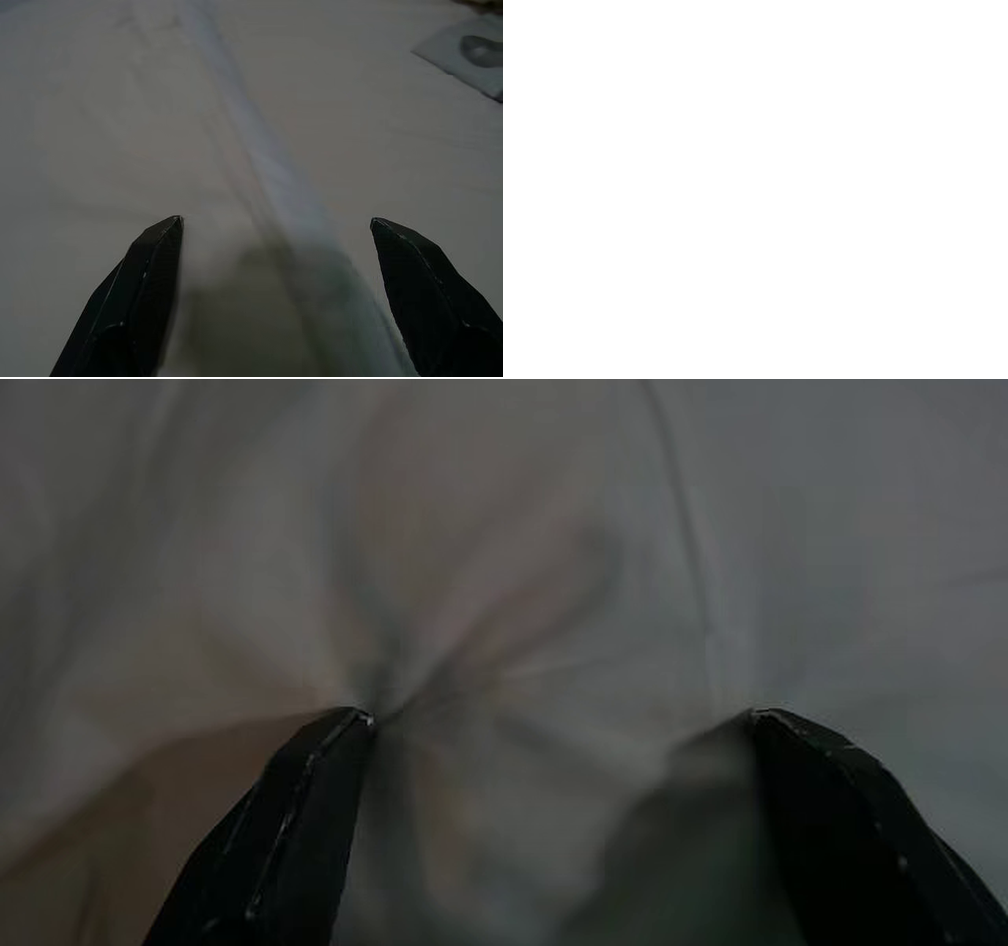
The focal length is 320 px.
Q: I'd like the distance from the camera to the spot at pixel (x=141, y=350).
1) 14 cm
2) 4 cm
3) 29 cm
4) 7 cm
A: 4
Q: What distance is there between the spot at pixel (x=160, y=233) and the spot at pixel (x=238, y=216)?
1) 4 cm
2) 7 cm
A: 1
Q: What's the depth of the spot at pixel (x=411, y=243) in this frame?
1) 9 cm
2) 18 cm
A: 1
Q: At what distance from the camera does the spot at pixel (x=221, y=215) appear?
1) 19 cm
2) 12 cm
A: 2
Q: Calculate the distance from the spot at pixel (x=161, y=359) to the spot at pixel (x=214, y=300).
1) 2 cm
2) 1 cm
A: 1
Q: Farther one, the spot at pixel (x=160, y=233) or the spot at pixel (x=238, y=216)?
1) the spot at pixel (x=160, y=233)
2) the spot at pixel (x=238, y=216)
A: 2
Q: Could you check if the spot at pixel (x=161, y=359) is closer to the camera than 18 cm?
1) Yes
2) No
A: 1
